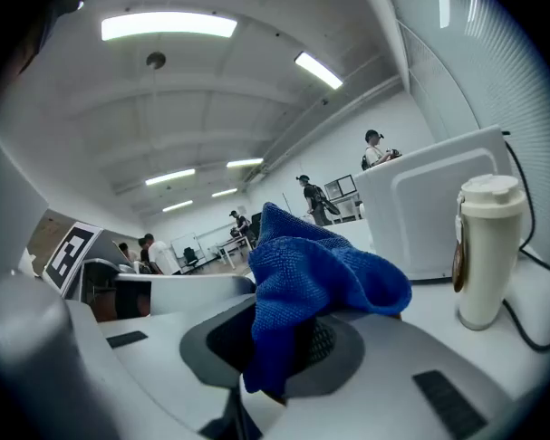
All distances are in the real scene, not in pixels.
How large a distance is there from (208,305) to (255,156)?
16.537ft

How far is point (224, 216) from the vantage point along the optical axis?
17.020ft

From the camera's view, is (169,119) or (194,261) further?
(194,261)

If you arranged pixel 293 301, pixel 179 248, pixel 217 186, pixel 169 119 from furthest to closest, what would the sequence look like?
pixel 217 186, pixel 179 248, pixel 169 119, pixel 293 301

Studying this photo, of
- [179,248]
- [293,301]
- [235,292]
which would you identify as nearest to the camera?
[293,301]

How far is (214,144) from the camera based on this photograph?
125.72 inches

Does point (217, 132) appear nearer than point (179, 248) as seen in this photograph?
Yes

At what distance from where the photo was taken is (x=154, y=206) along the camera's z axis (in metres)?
4.14

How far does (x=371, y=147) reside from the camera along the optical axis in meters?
1.71

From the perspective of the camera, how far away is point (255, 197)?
18.064 feet

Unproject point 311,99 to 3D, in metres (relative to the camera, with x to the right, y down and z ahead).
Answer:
(0.912, -3.095, 2.818)

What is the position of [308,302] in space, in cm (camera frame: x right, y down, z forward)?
(1.8, 4.5, 6.6)

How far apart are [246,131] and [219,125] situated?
812 mm

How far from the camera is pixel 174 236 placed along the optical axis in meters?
4.51

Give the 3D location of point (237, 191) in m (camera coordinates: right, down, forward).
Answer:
(-1.539, -1.191, 5.552)

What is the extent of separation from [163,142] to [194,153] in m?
0.89

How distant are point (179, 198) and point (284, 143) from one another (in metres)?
4.21

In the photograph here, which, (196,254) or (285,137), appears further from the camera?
(196,254)

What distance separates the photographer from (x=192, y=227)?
4753mm

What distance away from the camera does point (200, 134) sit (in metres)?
2.68

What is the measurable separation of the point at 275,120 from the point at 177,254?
552.1 cm

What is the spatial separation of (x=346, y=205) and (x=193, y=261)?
5.31 metres

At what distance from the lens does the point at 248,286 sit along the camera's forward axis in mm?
101
